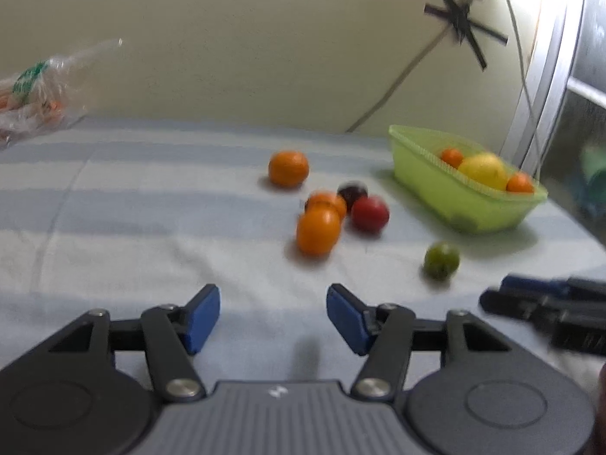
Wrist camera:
Q: Compare the lime green basket with the green tomato at column 442, row 261: which one is closer to the camera?
A: The green tomato.
Q: Report the point-to-point distance between the lime green basket at column 473, row 206 and the red tomato at column 369, row 212. Give it in centimetres.
A: 10.8 centimetres.
Q: Confirm or deny: the red tomato at column 369, row 212 is wider than 5 centimetres.
A: No.
Q: Please determine how far apart the green tomato at column 442, row 261 and the yellow fruit at column 485, row 167 are. Give it in centimetres.
A: 15.8 centimetres.
